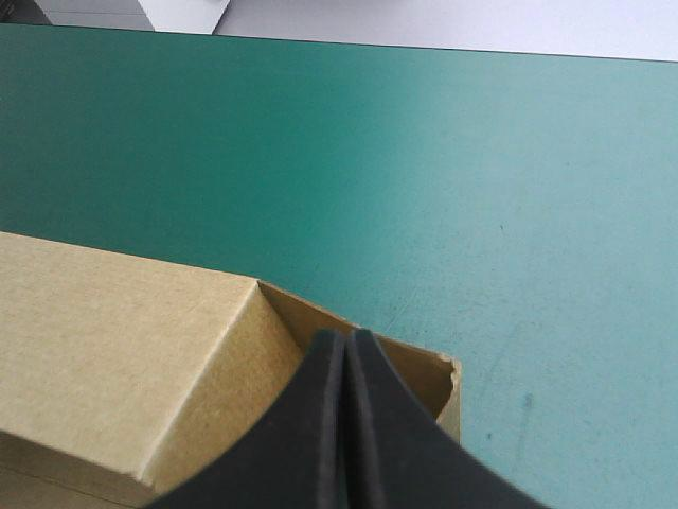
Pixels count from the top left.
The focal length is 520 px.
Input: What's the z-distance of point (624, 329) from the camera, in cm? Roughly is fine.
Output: 39
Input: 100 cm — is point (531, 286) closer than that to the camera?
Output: yes
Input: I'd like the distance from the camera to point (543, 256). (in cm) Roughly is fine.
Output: 43
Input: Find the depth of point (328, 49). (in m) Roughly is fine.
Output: 0.61
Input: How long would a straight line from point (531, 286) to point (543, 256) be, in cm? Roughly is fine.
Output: 3
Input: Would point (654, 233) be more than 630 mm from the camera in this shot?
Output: no
